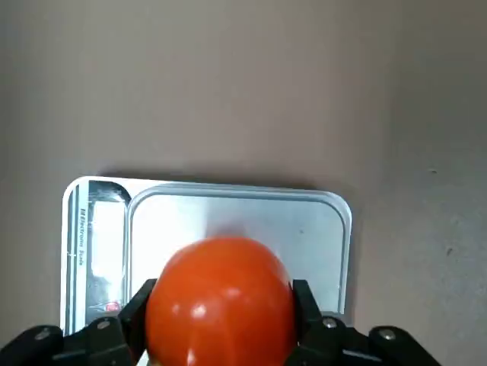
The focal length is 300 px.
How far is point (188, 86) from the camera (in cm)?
21.9
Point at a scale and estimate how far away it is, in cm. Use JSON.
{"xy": [228, 210], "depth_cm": 19.3}
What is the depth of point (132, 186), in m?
0.20
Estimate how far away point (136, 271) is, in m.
0.20
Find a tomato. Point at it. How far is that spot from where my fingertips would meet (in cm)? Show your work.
Where the fingertips would meet: pixel (228, 287), depth ≈ 15.6 cm
Tomato: pixel (221, 294), depth ≈ 11.6 cm
Ahead = object depth - fingertip depth = 11.6 - 15.6 = -4.0 cm
Right of the fingertips ≈ -0.1 cm
Down from the fingertips ≈ -1.1 cm
Distance = √(ahead² + right² + down²) = √((-4.0)² + (-0.1)² + (-1.1)²) = 4.1 cm
